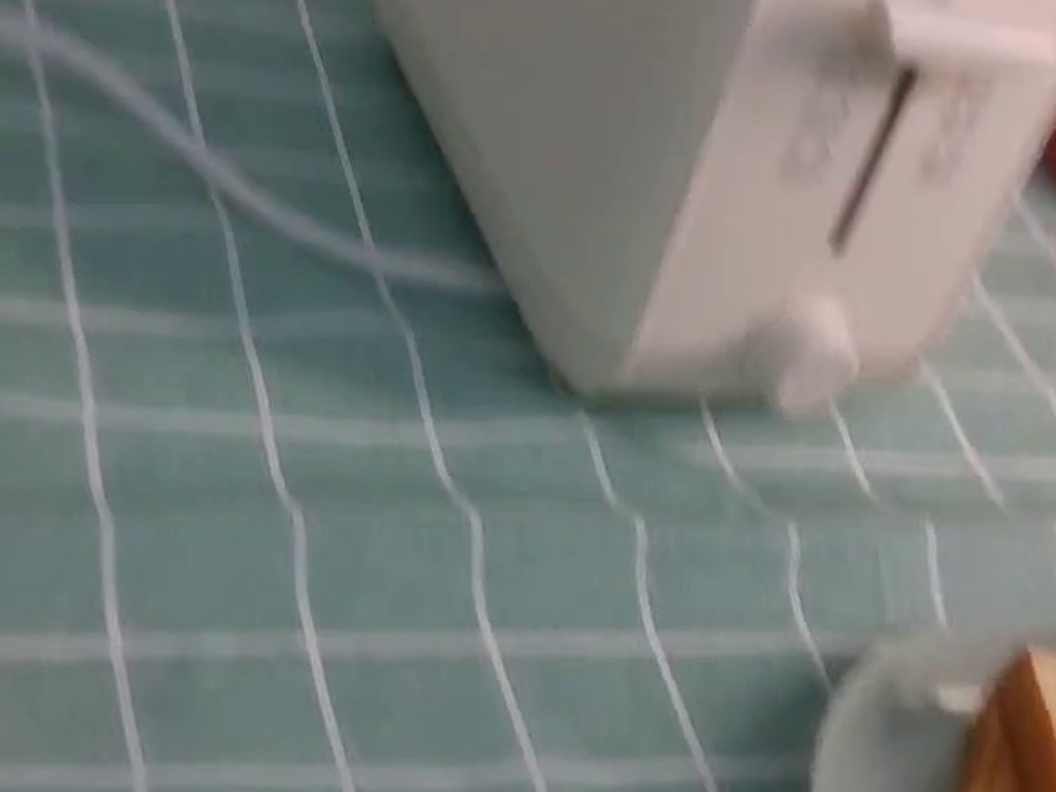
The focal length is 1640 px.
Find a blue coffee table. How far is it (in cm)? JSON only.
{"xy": [205, 683], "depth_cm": 37.8}
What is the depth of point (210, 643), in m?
0.386
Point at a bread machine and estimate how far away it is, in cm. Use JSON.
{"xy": [681, 101], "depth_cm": 41.3}
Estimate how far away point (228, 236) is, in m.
0.477
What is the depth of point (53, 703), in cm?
36.0
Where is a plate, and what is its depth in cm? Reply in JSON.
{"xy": [858, 785], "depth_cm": 42.3}
